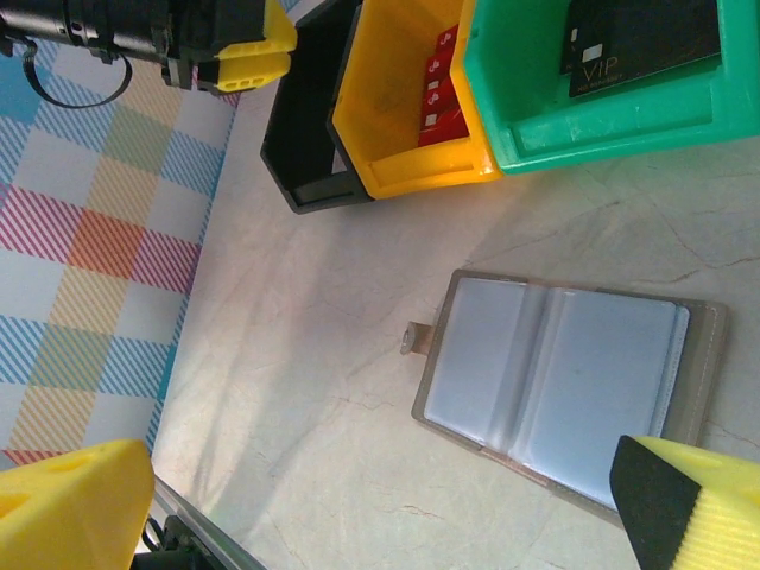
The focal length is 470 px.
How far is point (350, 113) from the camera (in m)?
0.340
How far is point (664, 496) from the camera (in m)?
0.078
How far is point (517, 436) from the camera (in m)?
0.245
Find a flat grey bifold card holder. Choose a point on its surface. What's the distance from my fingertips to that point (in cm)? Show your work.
Where the fingertips would meet: pixel (381, 462), depth: about 9.3 cm
Flat grey bifold card holder: pixel (564, 386), depth: about 23.4 cm
Forward = object depth - fingertip depth = 23.4 - 9.3 = 14.1 cm
Right of the fingertips: about 9.4 cm
Down from the fingertips: about 1.5 cm
Distance = sqrt(forward^2 + right^2 + down^2) = sqrt(14.1^2 + 9.4^2 + 1.5^2) = 17.0 cm
